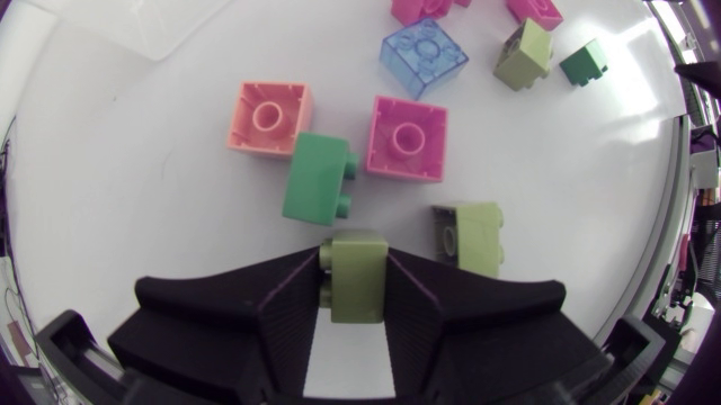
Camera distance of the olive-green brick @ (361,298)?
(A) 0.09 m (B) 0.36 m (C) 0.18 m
A
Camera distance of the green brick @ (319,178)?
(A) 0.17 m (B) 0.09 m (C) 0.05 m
B
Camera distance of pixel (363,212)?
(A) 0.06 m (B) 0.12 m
B
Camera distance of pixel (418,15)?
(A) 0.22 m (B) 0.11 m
B
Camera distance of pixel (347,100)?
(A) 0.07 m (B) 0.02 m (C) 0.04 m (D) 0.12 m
D
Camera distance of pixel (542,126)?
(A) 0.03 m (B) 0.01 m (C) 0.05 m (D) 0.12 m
D
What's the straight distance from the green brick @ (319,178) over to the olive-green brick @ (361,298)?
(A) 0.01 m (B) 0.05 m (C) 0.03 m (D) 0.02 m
B
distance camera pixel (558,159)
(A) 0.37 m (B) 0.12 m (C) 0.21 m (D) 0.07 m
B
